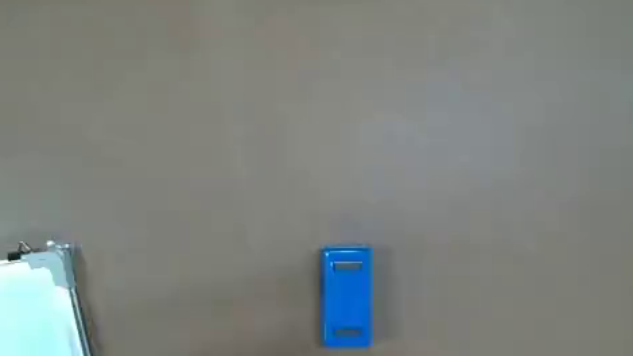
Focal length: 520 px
Prompt: Ignore everything else; how wide is the eraser near (344,295)? Answer in centimeters. A rough figure will do. Digits only.
Response: 6

Prompt: The eraser near (344,295): how long? Answer in centimeters. A rough figure will do. Digits only.
Response: 11

